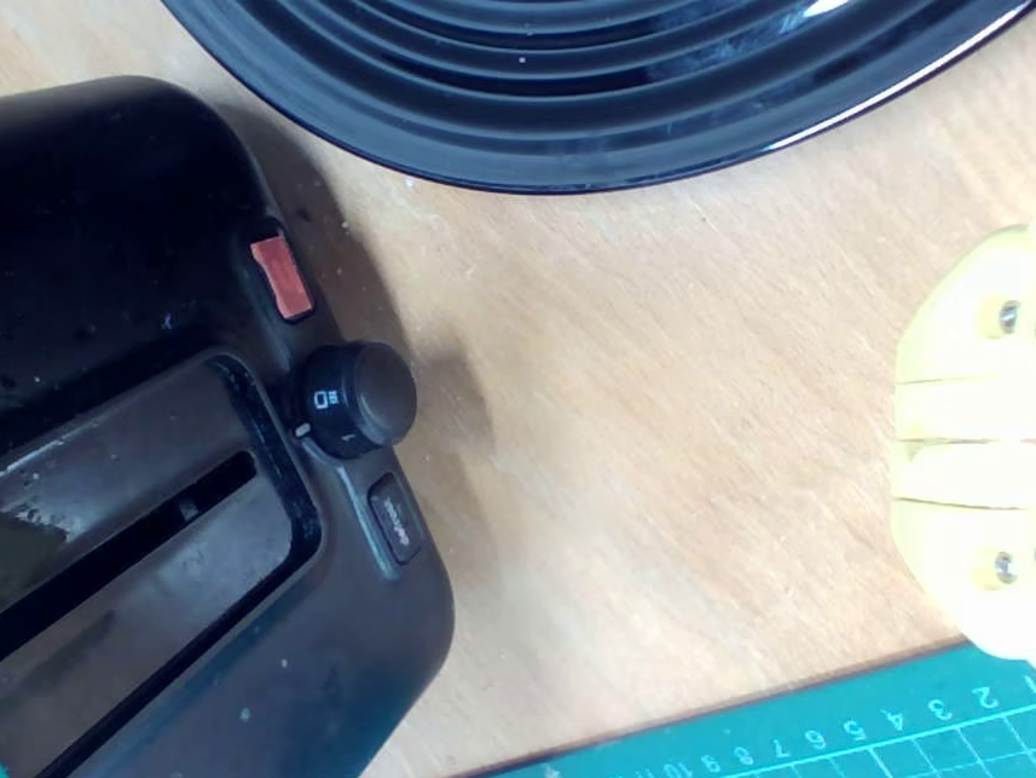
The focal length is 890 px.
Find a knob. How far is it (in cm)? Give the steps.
Position in the image: (358, 385)
Edge pixels: (304, 413), (413, 379)
Size in the image = sqrt((413 - 304)**2 + (413 - 379)**2) = 114 px
True size ~ 3.7 cm
Distance from the camera = focal length * true size / size in the image = 890 * 3.7 / 114 = 28.9 cm
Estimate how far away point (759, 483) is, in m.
0.288
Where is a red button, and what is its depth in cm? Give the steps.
Position in the image: (272, 252)
Edge pixels: (265, 238), (302, 316)
Size in the image = sqrt((302 - 265)**2 + (316 - 238)**2) = 86 px
True size ~ 2.6 cm
Distance from the camera = focal length * true size / size in the image = 890 * 2.6 / 86 = 26.9 cm
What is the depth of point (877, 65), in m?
0.206
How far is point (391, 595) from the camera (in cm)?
30.4
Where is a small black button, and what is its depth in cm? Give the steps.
Position in the image: (397, 516)
Edge pixels: (379, 481), (416, 553)
Size in the image = sqrt((416 - 379)**2 + (553 - 481)**2) = 81 px
True size ~ 3.0 cm
Distance from the camera = focal length * true size / size in the image = 890 * 3.0 / 81 = 33.0 cm
